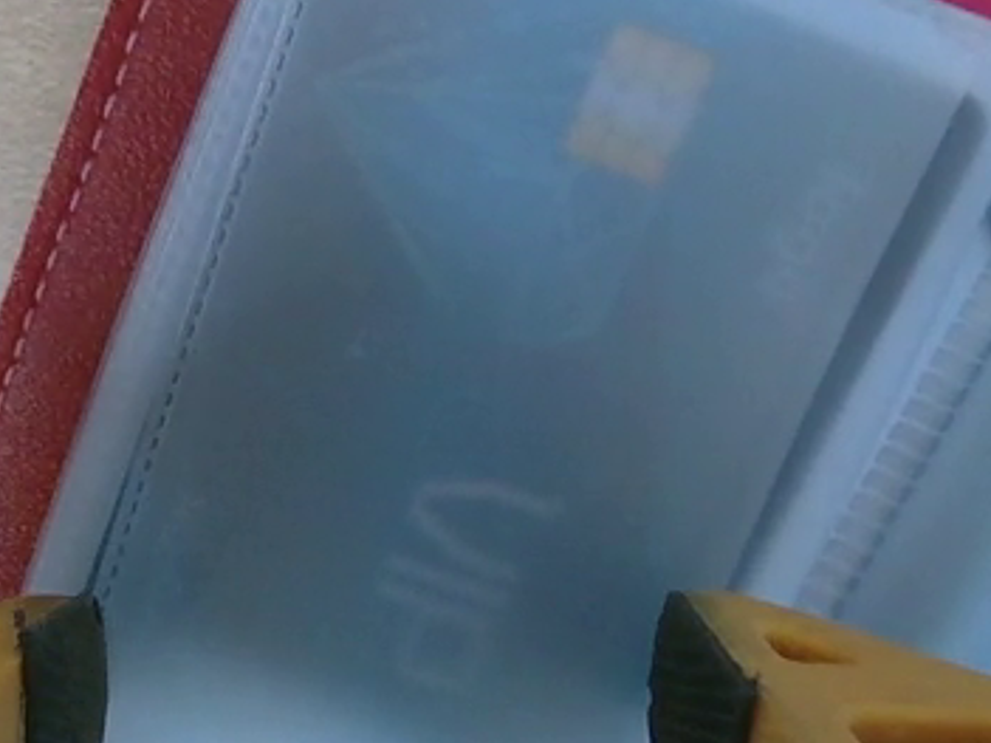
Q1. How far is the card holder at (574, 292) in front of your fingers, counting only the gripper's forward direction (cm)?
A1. 1.8 centimetres

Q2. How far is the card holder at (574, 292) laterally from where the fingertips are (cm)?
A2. 1.7 centimetres right

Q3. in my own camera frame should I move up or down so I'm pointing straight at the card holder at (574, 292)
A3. up

